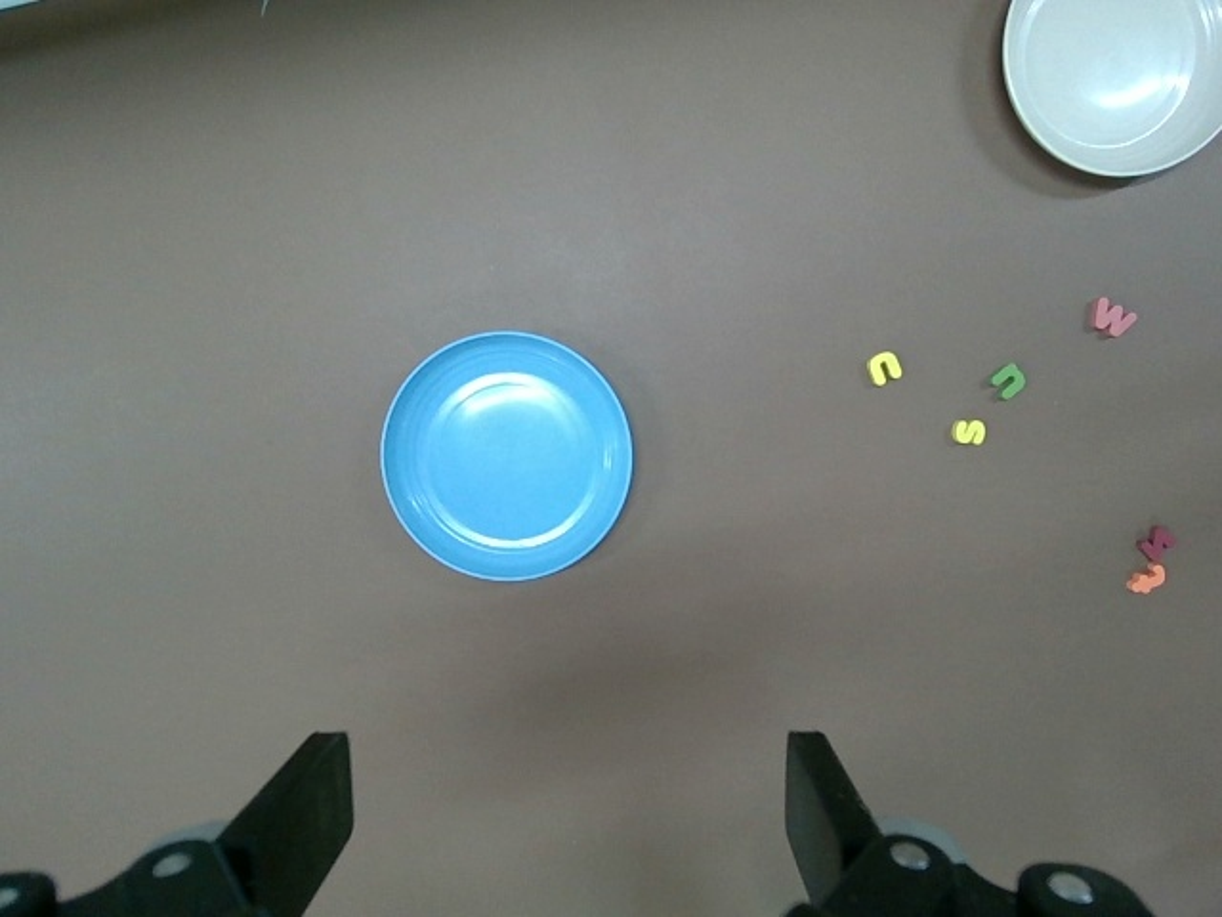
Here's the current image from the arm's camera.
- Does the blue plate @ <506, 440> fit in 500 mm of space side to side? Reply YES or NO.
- YES
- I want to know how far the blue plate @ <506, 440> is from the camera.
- Approx. 23.6 in
